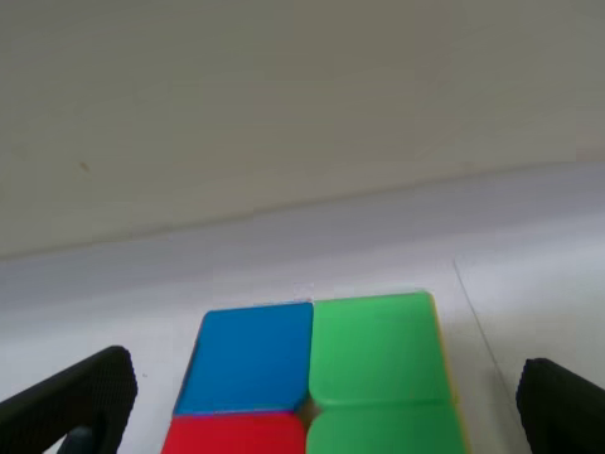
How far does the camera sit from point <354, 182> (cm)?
Approximately 22.4 centimetres.
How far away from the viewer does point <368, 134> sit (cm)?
Approximately 20.9 centimetres.
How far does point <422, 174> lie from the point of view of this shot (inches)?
Approximately 8.8 inches.
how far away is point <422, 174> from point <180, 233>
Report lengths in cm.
Approximately 13.9 centimetres.
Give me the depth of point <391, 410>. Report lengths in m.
Approximately 0.078 metres.
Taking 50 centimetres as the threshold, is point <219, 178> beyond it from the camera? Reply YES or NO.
NO.
